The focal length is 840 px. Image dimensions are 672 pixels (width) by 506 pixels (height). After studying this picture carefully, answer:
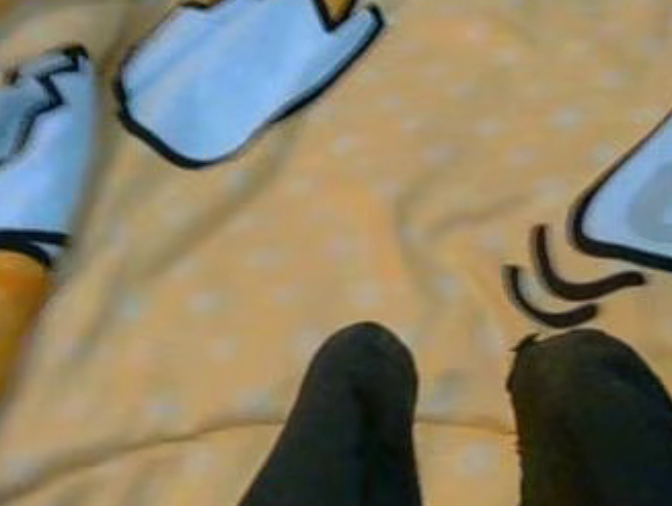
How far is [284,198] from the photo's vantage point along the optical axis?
0.320 m

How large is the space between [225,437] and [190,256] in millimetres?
78

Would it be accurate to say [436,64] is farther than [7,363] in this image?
Yes

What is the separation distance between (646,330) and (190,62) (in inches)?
9.60

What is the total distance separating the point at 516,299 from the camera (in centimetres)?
26.3

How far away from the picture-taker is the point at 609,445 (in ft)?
0.228

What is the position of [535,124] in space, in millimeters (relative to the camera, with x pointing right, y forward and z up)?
(77, 316, 49)

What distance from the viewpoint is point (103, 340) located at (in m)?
0.291

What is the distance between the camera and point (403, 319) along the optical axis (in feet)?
0.880

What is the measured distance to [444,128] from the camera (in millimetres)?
327

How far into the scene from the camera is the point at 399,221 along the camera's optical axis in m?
0.297

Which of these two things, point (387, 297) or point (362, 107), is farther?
point (362, 107)

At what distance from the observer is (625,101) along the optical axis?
0.312 metres

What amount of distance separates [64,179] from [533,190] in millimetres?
177

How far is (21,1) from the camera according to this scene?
0.371 metres

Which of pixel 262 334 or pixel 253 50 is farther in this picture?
pixel 253 50

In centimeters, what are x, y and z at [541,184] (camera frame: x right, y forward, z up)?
(7.4, 29.3, 2.5)

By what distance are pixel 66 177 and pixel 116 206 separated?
0.021m

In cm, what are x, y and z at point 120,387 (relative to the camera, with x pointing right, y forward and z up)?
(-7.1, 27.8, -4.5)

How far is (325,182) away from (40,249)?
107 millimetres

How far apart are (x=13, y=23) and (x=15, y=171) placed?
7.9 centimetres
